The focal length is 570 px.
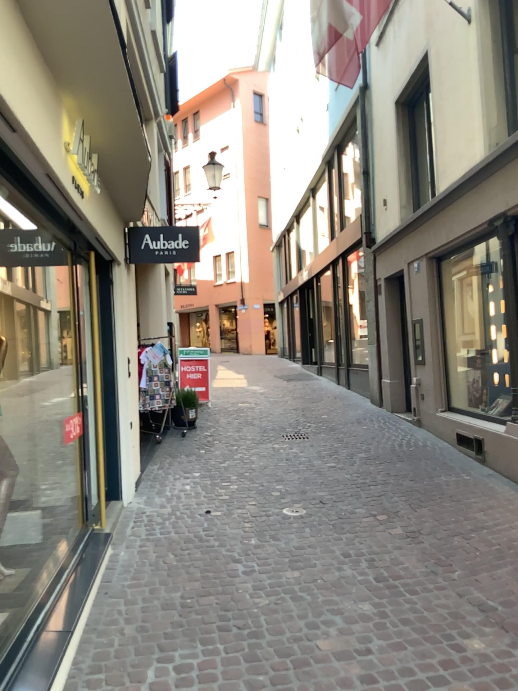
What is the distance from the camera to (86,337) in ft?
14.7

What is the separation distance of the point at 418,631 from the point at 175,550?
1.82 meters

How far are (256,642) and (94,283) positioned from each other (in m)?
2.93

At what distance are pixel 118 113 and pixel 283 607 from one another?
3023 mm

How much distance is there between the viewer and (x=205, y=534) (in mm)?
4492

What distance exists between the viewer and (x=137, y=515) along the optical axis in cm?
491

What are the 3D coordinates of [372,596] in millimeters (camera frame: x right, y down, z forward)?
(684, 1541, 3498)

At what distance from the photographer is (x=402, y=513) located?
4969mm

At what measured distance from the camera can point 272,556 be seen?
161 inches

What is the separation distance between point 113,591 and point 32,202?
94.1 inches

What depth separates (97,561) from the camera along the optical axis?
12.9 ft

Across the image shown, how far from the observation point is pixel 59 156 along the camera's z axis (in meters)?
2.90

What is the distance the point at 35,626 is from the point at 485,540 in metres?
3.20

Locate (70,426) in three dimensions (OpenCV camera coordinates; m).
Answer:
(-1.25, 0.55, 3.79)

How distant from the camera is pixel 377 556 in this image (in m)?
4.10

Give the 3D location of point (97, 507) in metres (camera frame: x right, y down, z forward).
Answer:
(-1.25, 1.26, 4.40)

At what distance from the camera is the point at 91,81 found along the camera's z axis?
288 cm
